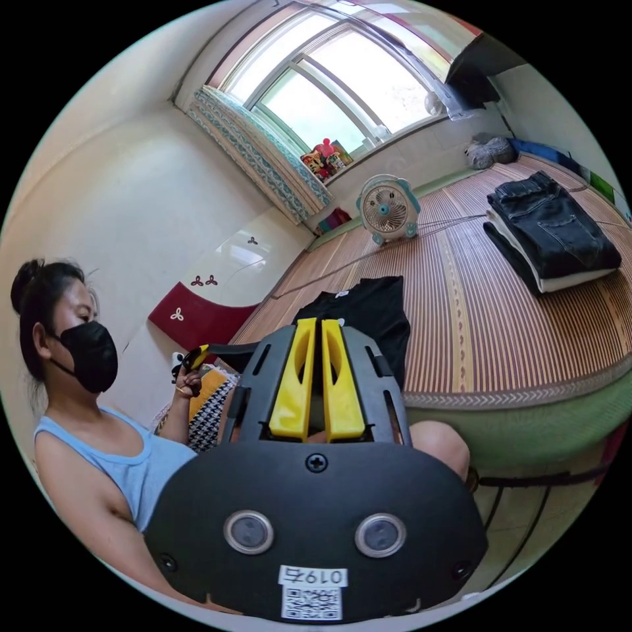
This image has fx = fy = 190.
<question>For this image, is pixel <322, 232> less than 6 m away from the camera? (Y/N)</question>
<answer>Y</answer>
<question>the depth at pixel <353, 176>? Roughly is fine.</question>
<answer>2.14 m</answer>
